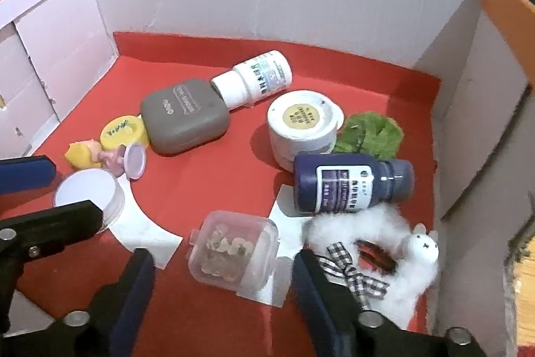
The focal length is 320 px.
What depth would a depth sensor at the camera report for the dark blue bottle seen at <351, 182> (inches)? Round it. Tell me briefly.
Looks like 5 inches.
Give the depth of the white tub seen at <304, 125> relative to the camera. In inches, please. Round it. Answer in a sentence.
It's roughly 6 inches from the lens.
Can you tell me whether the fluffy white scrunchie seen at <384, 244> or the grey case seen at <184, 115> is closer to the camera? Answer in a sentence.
The fluffy white scrunchie sits closer.
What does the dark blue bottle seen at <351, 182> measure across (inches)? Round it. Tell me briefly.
About 1 inch, judging by the image.
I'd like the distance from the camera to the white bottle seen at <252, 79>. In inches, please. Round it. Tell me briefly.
7 inches or so.
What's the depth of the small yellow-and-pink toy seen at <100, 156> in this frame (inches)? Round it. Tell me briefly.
7 inches from the camera.
